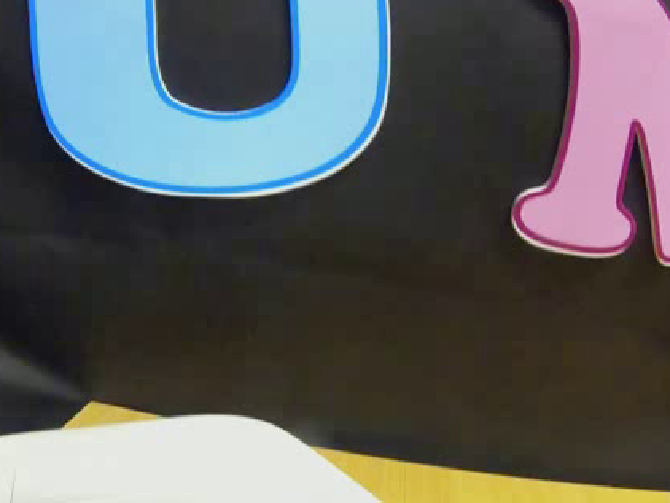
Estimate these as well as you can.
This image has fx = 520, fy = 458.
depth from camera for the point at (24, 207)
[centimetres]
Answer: Approx. 42.8 cm.
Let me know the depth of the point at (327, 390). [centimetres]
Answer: Approx. 50.9 cm.
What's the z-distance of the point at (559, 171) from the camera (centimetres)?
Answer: Approx. 39.1 cm.
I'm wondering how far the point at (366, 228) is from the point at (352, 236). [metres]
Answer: Approx. 0.015 m.
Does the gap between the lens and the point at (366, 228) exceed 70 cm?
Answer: No.
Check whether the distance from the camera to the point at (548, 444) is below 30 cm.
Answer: No.
